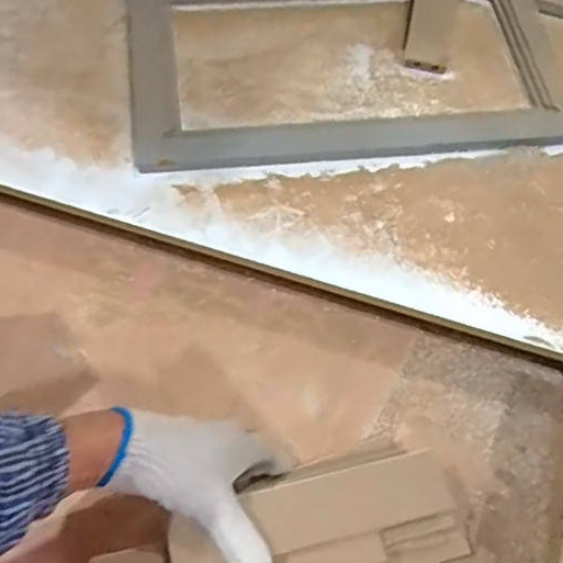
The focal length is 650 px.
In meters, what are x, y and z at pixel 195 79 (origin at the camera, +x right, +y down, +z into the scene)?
(-0.084, -0.198, 0.647)

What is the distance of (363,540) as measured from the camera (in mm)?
444

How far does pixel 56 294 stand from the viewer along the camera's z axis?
59.1 centimetres

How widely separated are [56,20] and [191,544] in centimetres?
54.8

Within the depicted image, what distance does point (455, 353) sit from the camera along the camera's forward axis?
0.583 meters

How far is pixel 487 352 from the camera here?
1.909 ft

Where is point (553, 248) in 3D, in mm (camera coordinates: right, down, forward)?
(238, -28, 578)

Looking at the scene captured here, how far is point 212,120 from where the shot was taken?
62.7 centimetres

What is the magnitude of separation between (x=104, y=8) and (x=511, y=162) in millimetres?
446

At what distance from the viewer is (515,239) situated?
57.9 centimetres

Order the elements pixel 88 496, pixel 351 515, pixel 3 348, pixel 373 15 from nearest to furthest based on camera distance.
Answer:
pixel 351 515 → pixel 88 496 → pixel 3 348 → pixel 373 15

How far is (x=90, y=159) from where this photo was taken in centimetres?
59.1

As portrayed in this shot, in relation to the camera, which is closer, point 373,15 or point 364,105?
point 364,105

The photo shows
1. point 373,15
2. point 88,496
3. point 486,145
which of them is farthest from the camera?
point 373,15

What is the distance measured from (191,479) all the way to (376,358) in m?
0.235

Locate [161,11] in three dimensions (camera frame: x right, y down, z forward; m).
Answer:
(-0.126, -0.283, 0.692)

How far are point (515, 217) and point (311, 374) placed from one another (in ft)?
0.757

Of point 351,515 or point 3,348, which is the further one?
point 3,348

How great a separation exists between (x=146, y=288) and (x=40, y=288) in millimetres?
96

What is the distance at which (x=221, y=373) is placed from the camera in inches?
21.77

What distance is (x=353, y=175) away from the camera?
608 millimetres

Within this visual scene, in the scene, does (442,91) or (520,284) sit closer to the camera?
(520,284)

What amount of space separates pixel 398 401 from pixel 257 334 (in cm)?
13.6
